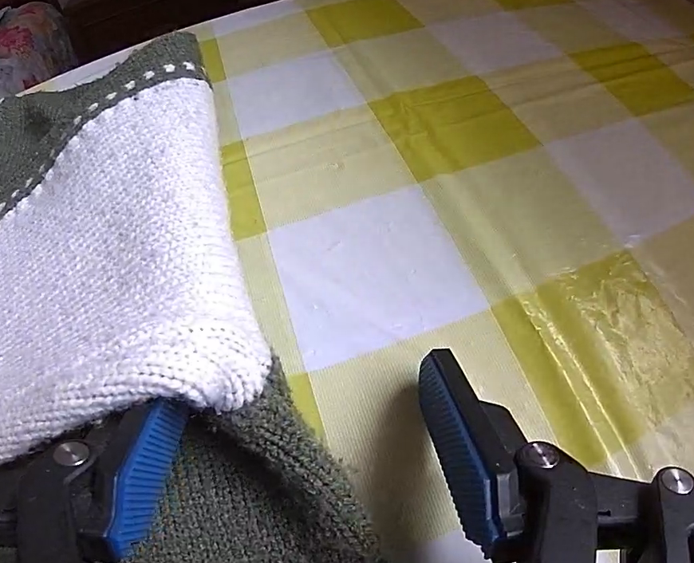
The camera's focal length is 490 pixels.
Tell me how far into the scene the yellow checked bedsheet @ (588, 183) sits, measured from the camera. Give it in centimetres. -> 16.1 cm
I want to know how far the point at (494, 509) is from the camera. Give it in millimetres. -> 72 mm
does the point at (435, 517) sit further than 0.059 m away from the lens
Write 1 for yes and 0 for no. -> 1
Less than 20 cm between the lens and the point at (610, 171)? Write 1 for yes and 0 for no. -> 1
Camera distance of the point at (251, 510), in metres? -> 0.107 m
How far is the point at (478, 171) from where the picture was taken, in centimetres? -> 17.0 cm
